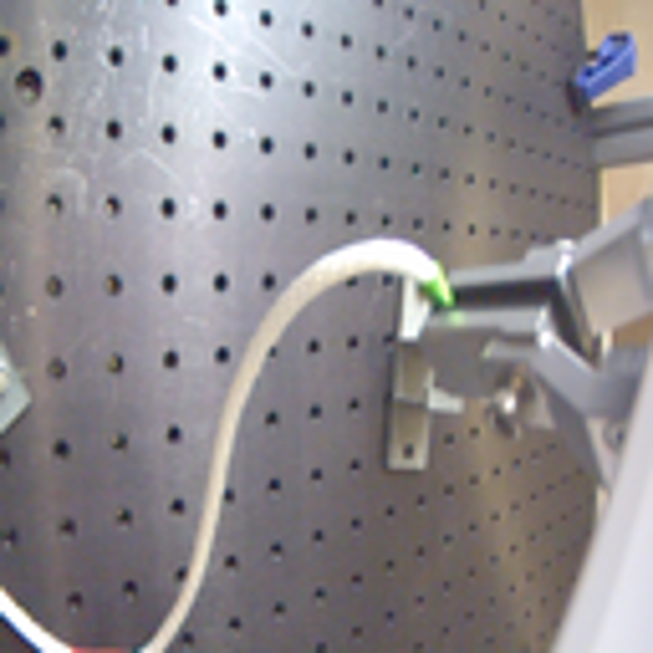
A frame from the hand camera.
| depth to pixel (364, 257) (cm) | 13.0 |
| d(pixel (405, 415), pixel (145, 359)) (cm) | 14.9 |
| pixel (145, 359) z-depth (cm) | 21.8 |
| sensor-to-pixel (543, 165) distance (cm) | 38.9 |
